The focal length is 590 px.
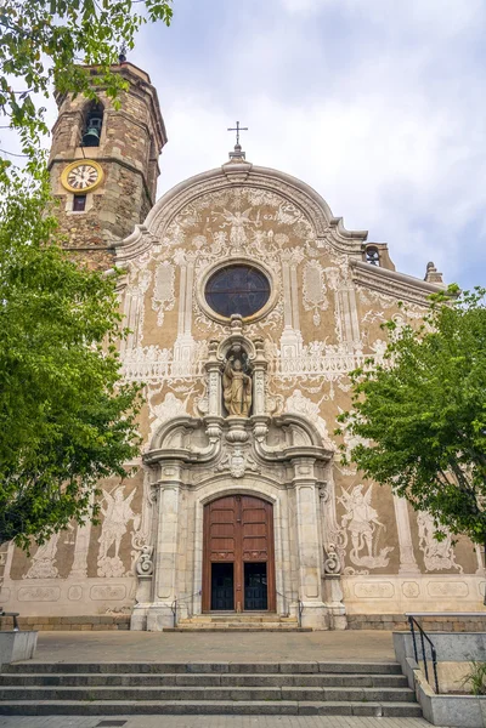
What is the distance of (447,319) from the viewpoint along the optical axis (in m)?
10.3

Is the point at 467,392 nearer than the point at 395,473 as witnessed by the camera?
Yes

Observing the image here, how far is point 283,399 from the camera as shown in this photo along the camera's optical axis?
50.0 feet

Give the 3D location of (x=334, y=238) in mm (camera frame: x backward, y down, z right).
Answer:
(-17016, -3658, 2668)

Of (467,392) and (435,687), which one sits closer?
(435,687)

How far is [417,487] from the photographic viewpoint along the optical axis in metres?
9.99

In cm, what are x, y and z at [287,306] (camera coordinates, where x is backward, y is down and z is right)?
(-1636, -161, 124)

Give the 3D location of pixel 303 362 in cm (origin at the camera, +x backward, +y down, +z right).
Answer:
(-1558, -5, 160)

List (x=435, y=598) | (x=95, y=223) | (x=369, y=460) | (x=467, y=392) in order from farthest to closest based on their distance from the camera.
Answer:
(x=95, y=223) → (x=435, y=598) → (x=369, y=460) → (x=467, y=392)

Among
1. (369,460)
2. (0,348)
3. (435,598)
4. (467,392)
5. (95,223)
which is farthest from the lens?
(95,223)

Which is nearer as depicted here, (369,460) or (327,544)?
(369,460)

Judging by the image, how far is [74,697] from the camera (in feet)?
24.0

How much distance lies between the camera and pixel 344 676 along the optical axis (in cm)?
745

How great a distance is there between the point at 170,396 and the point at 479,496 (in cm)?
803

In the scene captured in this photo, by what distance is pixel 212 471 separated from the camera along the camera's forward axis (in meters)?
14.6

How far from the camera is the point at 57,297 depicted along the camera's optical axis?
279 inches

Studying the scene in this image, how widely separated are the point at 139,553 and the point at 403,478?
674 centimetres

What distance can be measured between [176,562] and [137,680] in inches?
234

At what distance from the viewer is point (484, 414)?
823 cm

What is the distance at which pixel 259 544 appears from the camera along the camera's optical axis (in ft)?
45.8

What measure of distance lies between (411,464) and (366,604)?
495cm

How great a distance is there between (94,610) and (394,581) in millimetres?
6863

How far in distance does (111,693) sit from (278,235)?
13.1 meters
